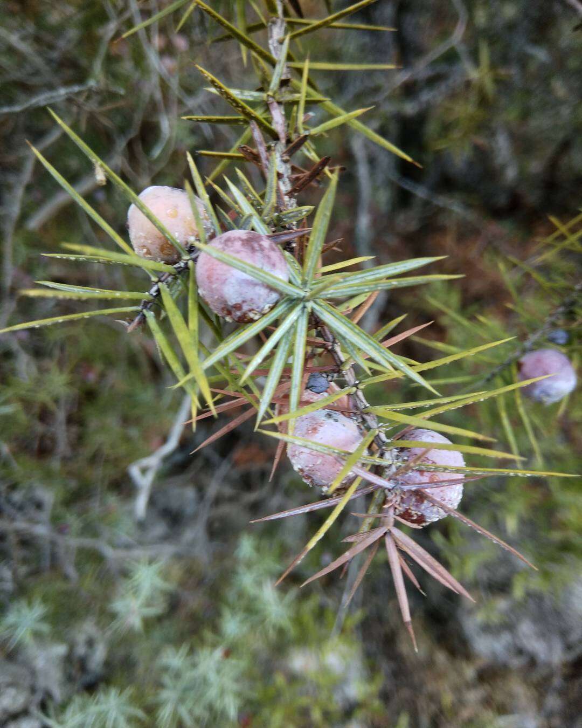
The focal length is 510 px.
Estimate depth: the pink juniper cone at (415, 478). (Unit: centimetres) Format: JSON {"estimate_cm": 6.3}
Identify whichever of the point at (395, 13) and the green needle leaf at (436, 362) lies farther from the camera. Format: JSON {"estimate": "point at (395, 13)"}
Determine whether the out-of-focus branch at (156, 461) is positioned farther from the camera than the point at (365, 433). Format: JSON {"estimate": true}
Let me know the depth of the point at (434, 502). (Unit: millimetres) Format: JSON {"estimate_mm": 61}
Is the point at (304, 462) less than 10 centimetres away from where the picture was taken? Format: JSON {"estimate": true}
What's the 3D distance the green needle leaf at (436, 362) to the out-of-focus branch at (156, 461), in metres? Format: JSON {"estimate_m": 0.089}
